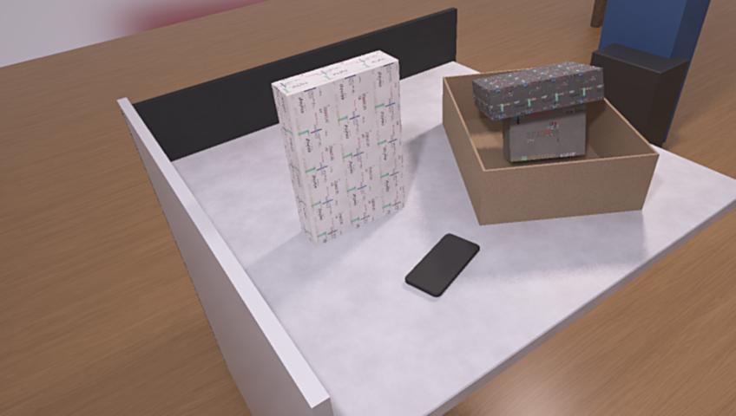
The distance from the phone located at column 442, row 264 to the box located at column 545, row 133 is 15.4 inches.
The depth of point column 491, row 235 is 35.9 inches.
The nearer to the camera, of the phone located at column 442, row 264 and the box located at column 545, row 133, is the phone.
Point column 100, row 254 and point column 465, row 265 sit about 72.7 inches from each other.
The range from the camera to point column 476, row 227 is 36.7 inches.
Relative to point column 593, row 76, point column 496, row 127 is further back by 10.0 inches.
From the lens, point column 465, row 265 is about 33.4 inches away.
